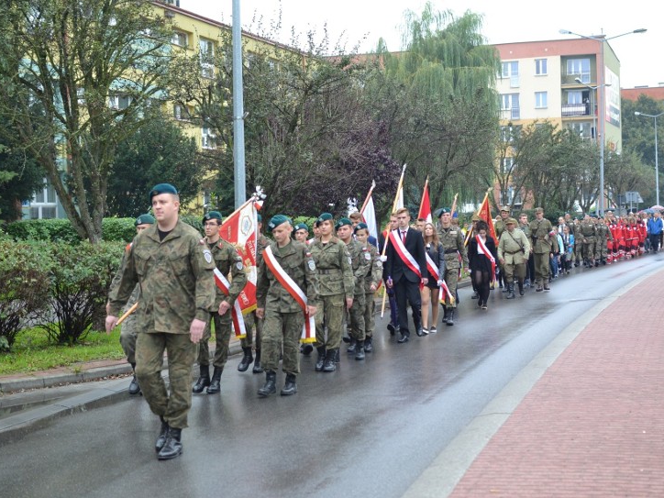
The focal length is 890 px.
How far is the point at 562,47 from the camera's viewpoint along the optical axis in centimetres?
7929

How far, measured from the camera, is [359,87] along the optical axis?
23.4m

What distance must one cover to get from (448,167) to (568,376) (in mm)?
20735

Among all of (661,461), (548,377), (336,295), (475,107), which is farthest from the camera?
(475,107)

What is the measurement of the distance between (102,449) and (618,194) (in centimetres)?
5476

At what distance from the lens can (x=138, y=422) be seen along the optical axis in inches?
314

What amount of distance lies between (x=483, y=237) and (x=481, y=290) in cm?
115

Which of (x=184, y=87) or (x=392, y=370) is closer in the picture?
(x=392, y=370)

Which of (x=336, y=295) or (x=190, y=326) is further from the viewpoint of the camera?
(x=336, y=295)

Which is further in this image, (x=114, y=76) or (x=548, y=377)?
(x=114, y=76)

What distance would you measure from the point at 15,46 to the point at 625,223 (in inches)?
973

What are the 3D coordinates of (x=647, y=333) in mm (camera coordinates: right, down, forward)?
(4123, 1101, 11620)

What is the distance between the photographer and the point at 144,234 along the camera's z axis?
22.5 feet

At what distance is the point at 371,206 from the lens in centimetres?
1557

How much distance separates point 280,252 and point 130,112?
8637mm

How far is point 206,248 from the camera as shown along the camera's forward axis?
678cm

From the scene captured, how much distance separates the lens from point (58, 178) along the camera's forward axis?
17455 millimetres

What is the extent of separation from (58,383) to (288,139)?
916 cm

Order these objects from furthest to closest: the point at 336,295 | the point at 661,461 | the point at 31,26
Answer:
the point at 31,26 > the point at 336,295 > the point at 661,461

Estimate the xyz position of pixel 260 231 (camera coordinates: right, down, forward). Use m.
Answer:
(-0.90, -0.22, 11.14)

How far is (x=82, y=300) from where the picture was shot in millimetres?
11664

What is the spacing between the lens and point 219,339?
375 inches

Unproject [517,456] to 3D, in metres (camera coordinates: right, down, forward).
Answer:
(1.24, 1.38, 5.95)
